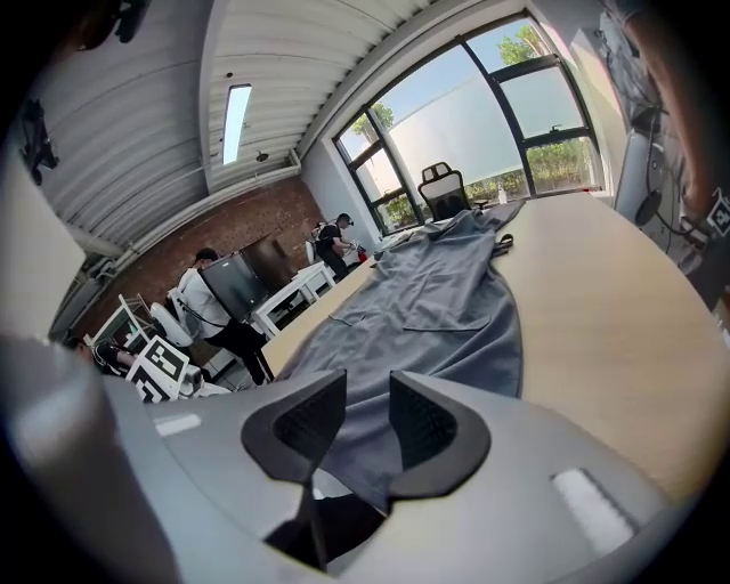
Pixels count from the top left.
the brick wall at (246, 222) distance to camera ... 251.9 centimetres.
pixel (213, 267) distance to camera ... 91.3 centimetres.
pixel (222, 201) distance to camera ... 213.5 centimetres.
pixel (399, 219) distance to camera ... 285.2 centimetres.
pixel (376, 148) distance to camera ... 220.7 centimetres.
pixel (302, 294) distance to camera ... 295.9 centimetres.
